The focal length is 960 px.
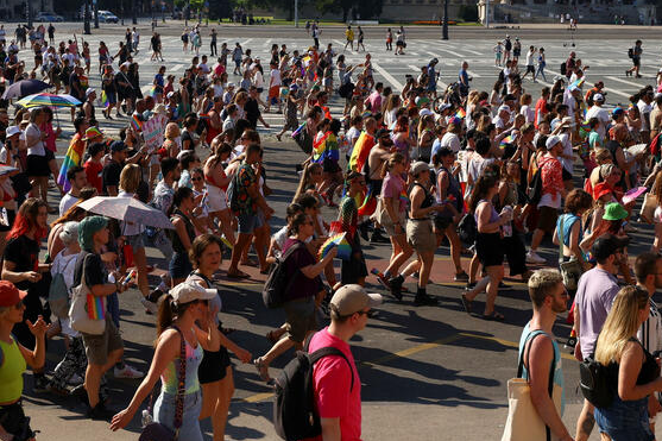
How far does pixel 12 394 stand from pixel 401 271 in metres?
6.67

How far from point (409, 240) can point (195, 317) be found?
17.3 feet

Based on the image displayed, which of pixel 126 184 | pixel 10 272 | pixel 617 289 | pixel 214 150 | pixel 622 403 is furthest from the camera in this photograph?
pixel 214 150

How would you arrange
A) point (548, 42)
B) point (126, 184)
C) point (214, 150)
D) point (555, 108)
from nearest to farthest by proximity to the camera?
point (126, 184) < point (214, 150) < point (555, 108) < point (548, 42)

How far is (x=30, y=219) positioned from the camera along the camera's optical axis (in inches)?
323

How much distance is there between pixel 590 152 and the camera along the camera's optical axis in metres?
18.2

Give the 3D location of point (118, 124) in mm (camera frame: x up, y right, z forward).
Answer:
(2831, -6253, 28335)

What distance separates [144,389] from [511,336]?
533 cm

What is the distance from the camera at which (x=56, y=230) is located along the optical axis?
336 inches

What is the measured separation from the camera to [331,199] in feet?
47.7

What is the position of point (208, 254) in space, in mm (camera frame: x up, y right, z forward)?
(-247, -877, 6898)

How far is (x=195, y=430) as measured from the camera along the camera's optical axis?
226 inches

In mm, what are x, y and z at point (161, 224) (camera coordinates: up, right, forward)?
(-33, -1597, 9051)

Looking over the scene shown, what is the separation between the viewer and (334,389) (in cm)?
476

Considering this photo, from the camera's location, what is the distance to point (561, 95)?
71.4 feet

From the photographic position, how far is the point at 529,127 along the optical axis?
14136 mm

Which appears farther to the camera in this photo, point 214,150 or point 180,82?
point 180,82

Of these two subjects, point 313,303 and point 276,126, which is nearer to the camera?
point 313,303

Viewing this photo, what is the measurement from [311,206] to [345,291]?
3.86 m

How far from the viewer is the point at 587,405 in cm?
636

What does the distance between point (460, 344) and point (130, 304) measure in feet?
13.0

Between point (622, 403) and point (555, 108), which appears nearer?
point (622, 403)

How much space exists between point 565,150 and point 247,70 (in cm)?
1841
